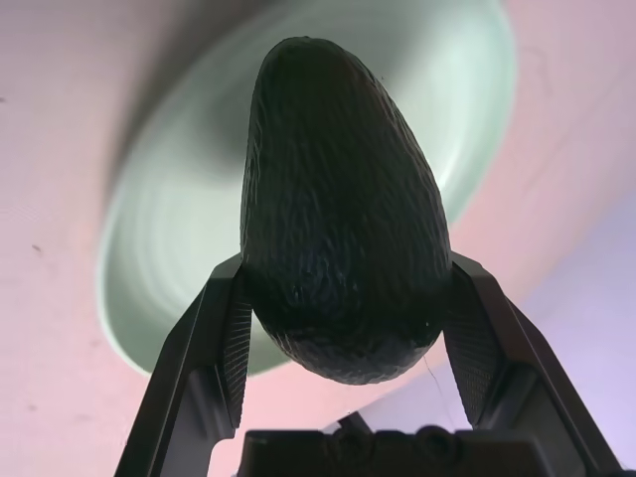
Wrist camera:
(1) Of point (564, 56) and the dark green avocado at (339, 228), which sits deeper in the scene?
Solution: Point (564, 56) is further.
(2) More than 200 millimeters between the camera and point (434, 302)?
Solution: Nope
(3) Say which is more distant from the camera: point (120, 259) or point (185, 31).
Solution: Point (120, 259) is the farther one.
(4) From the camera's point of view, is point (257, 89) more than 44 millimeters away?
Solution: Yep
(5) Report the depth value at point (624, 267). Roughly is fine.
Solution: 535 millimeters, roughly.
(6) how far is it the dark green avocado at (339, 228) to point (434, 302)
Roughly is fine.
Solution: That's roughly 30 millimeters.
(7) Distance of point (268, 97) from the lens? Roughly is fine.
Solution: Estimated at 95 millimeters.
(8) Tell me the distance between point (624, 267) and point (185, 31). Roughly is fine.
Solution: ~641 millimeters
